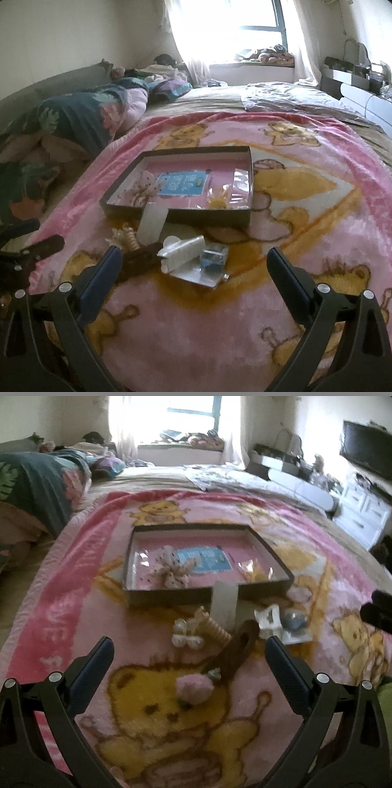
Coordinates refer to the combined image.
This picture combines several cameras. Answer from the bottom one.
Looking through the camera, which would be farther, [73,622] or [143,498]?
[143,498]

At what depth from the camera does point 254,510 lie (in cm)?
66.0

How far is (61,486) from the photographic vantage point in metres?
0.344

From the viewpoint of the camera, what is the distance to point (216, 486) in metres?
0.820

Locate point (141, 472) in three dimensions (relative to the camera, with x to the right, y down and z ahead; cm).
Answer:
(-40.4, -89.3, 114.1)

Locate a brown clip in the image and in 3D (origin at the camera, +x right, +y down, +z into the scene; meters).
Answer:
(236, 647), at (0.051, 0.070, 0.221)

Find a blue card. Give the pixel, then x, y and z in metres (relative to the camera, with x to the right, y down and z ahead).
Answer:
(205, 559), at (0.020, -0.068, 0.382)

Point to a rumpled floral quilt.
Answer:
[7, 496]

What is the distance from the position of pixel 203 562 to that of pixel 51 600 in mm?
311

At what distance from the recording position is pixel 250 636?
235 mm

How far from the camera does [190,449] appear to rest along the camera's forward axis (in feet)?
7.132

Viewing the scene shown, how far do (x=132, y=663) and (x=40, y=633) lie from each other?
6.65 inches

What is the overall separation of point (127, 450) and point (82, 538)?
236.4cm

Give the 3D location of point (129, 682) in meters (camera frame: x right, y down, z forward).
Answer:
(-0.077, 0.107, 0.191)

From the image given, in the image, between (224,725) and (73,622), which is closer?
(224,725)

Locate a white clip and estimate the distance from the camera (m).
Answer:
(275, 628), 0.219 m

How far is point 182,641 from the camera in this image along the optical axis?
22.9 centimetres

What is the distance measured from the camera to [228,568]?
36.8cm

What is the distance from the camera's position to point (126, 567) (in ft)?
1.003

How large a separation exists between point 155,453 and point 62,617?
2801 mm

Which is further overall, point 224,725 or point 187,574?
point 187,574

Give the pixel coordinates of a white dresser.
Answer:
(366, 507)

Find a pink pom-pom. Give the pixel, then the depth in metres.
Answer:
[195,687], 0.173 metres
